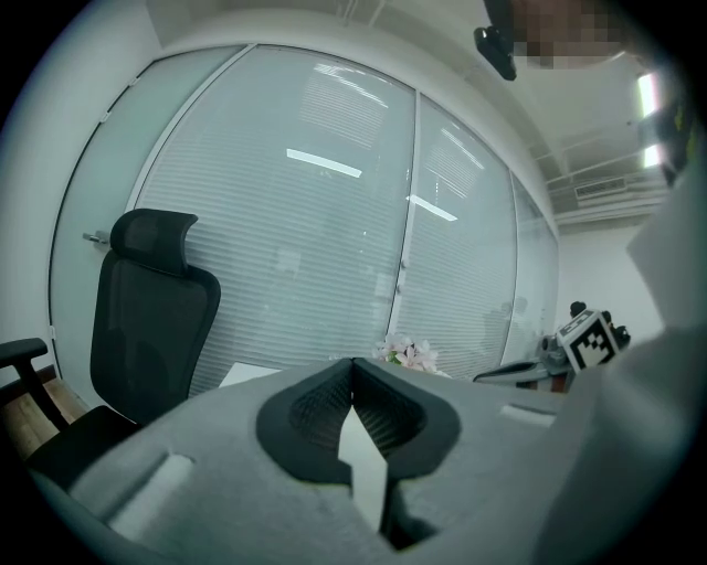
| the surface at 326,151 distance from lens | 53.9 centimetres. |
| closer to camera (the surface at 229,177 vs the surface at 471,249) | The surface at 229,177. |
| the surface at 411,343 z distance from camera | 37.7 centimetres. |
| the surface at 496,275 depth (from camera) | 86.8 centimetres. |
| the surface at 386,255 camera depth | 62.0 centimetres. |
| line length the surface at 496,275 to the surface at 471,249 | 31.9 centimetres. |
